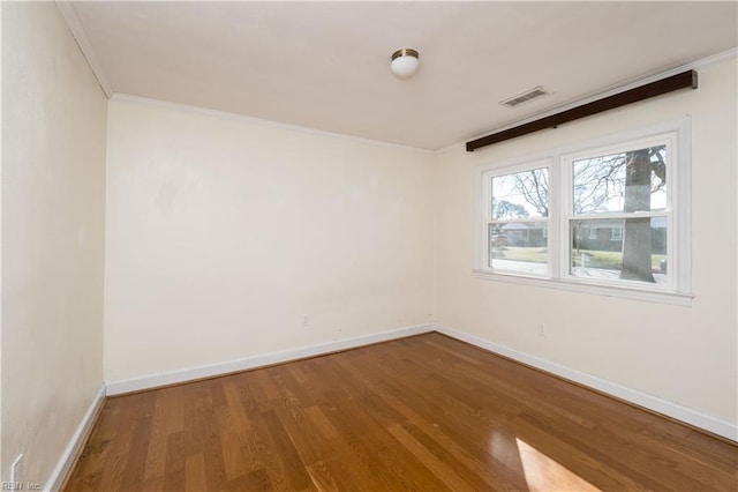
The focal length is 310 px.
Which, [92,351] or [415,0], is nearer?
[415,0]

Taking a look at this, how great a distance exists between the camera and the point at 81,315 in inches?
84.4

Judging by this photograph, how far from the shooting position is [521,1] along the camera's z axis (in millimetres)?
1707

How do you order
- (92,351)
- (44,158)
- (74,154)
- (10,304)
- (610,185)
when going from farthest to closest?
(610,185) → (92,351) → (74,154) → (44,158) → (10,304)

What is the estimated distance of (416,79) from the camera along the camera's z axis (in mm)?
2523

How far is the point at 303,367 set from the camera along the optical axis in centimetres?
336

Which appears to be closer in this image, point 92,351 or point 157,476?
point 157,476

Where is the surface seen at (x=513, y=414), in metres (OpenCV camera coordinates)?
(1.14, 1.32, 2.48)

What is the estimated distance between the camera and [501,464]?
192 centimetres

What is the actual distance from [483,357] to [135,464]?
3.24 metres

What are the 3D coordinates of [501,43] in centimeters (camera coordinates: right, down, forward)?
(87, -133, 207)

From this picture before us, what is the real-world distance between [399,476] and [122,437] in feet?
6.23

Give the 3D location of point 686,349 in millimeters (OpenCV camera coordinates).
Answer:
(2386, 775, 2365)

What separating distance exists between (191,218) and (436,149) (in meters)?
3.32

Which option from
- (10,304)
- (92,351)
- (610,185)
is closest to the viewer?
(10,304)

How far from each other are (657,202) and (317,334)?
3473 mm

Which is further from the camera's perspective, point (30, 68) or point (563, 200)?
point (563, 200)

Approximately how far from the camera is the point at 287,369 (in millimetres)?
3318

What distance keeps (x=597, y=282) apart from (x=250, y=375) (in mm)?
3428

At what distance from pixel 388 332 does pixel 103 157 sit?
3.52 meters

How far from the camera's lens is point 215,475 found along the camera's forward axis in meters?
1.83

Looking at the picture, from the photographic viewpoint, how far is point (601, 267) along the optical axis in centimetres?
293

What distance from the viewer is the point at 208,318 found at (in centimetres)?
313
